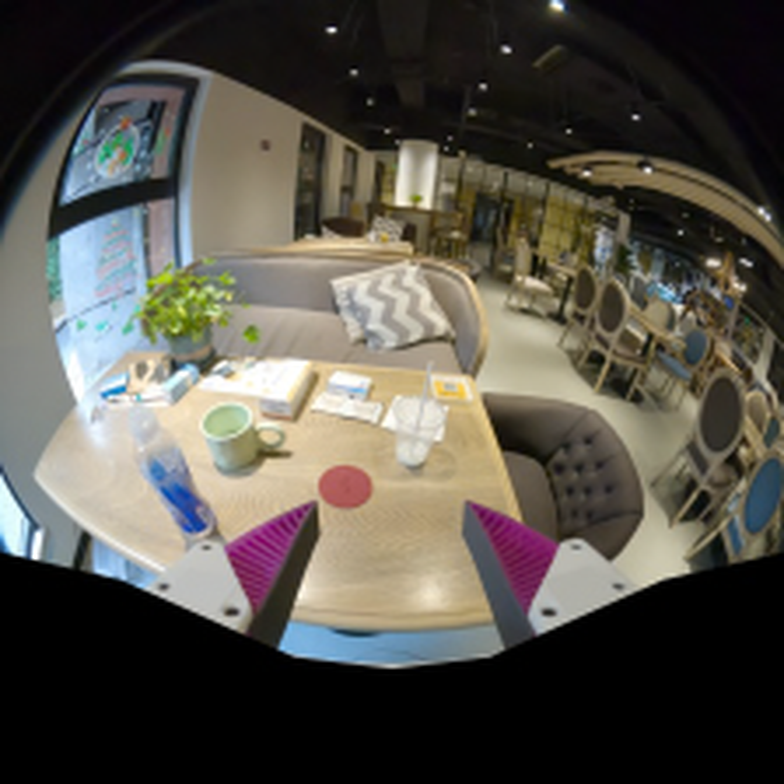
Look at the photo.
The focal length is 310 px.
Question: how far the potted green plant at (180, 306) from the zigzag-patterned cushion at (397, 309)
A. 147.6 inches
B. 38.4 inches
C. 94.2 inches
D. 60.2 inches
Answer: B

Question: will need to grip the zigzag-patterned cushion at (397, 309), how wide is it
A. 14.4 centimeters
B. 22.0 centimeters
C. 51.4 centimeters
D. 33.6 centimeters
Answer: D

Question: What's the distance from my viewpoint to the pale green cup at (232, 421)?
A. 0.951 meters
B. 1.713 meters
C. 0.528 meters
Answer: C

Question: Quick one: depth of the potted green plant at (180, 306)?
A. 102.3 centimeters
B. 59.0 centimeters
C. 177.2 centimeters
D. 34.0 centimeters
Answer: B

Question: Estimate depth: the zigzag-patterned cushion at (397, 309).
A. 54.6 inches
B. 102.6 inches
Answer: A

